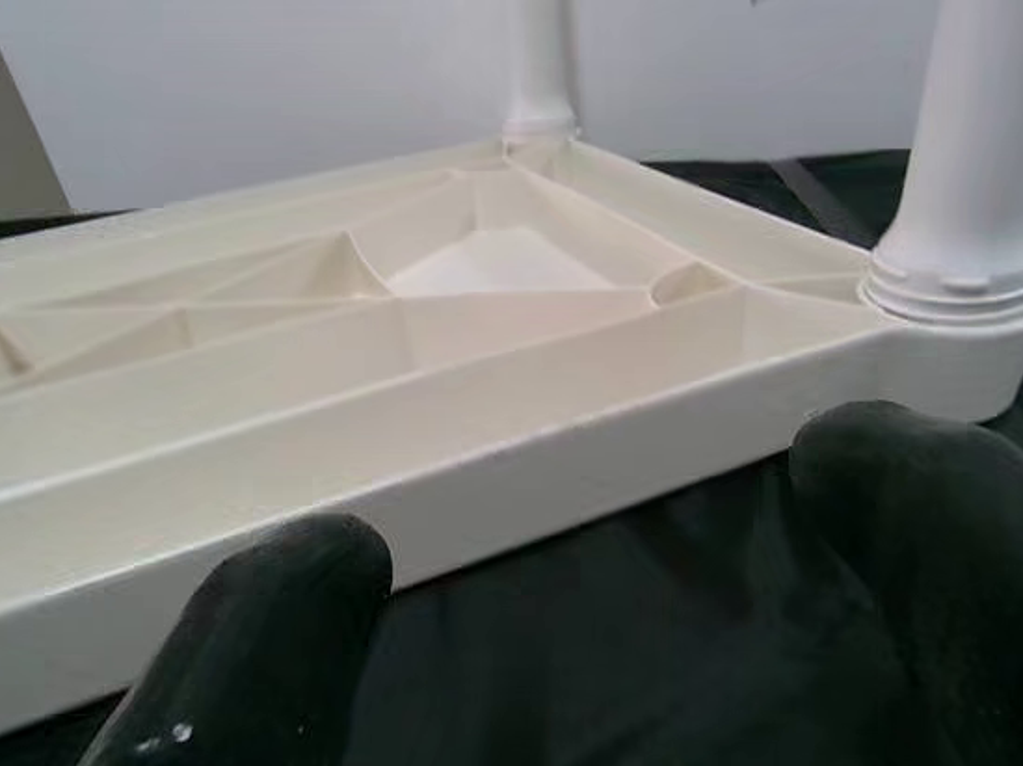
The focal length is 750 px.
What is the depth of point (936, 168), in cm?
19.7
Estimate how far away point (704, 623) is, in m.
0.18
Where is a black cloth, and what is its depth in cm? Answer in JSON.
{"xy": [666, 677], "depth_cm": 16.4}
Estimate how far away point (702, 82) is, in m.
0.50
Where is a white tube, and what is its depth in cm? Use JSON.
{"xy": [540, 112], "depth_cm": 47.3}
